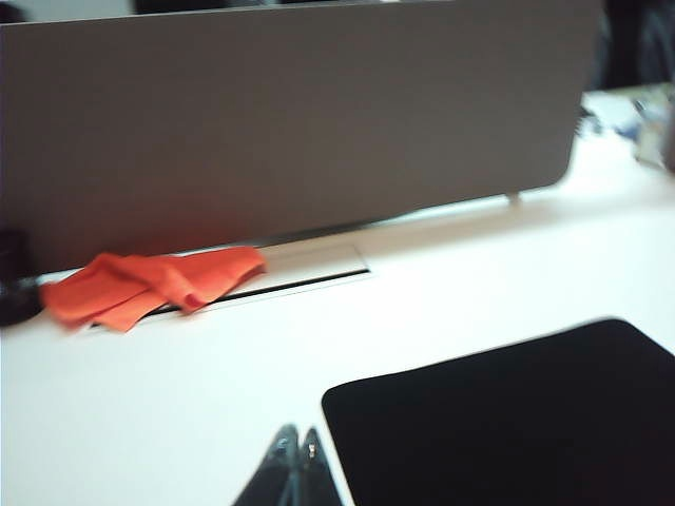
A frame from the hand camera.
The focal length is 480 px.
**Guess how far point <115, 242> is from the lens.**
70.6cm

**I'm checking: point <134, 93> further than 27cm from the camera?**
yes

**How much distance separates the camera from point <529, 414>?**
44.5cm

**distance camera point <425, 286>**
65.2cm

